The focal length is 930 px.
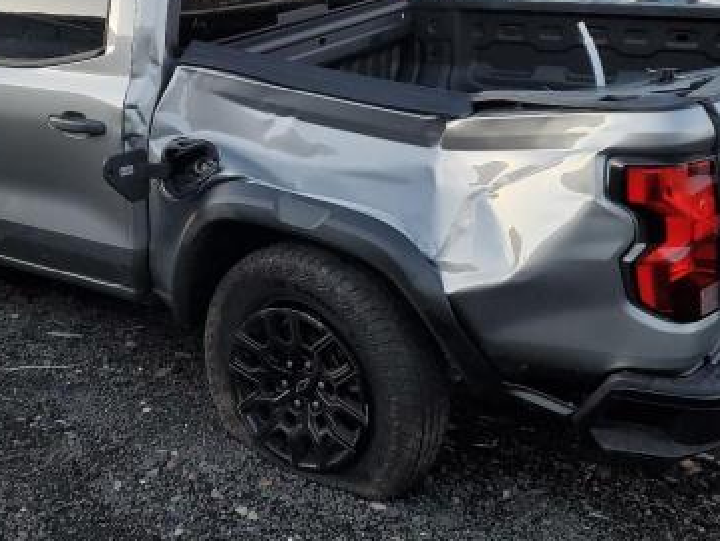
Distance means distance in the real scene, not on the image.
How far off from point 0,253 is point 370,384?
189 centimetres

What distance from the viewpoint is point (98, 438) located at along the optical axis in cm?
332

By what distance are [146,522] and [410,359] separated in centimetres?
97

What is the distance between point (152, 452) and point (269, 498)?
0.49m

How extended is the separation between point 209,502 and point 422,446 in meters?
0.71

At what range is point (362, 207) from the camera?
106 inches

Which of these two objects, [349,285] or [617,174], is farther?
[349,285]

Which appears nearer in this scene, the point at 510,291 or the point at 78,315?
the point at 510,291

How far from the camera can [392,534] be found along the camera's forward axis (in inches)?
114

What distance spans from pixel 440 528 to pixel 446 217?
996 mm

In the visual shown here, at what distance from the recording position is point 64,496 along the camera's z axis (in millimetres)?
2986

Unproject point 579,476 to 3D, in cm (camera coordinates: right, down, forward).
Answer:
(73, 68, 329)

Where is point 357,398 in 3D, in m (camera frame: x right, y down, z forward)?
(-0.01, 0.38, 2.88)

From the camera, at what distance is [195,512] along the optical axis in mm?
2954

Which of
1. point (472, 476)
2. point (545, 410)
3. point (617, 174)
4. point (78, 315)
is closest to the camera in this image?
point (617, 174)

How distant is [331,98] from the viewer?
2.73 metres

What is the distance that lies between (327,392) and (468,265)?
2.21 feet

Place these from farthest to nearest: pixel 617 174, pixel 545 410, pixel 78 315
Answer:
pixel 78 315, pixel 545 410, pixel 617 174

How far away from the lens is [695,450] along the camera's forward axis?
2.52 metres

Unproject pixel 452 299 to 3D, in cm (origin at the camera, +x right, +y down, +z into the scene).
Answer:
(25, 8, 258)

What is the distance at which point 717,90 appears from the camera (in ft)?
7.92

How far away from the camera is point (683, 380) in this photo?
8.14 ft

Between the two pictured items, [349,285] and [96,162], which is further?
[96,162]
